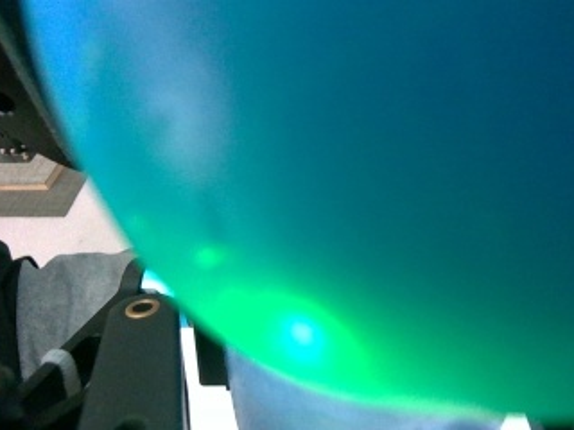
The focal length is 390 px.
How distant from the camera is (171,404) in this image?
5.8 cm

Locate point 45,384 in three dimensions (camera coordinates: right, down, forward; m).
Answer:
(-0.045, 0.031, 0.072)

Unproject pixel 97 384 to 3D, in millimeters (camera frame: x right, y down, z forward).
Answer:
(-30, 27, 62)

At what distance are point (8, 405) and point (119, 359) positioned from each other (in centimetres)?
1.6

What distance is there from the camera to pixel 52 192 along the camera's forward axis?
1297 mm

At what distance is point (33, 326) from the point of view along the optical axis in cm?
32.4

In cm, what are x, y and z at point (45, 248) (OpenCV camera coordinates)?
(-69.0, 9.5, 112.5)

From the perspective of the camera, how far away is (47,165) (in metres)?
1.356

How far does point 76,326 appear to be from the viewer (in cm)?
33.2

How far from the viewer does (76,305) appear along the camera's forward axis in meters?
0.344

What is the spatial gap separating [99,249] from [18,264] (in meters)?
0.790

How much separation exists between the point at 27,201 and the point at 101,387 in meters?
1.455

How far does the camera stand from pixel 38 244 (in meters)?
1.137

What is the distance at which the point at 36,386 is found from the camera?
2.76 inches

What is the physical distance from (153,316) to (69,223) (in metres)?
1.284

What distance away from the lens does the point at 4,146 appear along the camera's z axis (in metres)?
1.377

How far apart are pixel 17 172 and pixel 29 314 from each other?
4.097ft
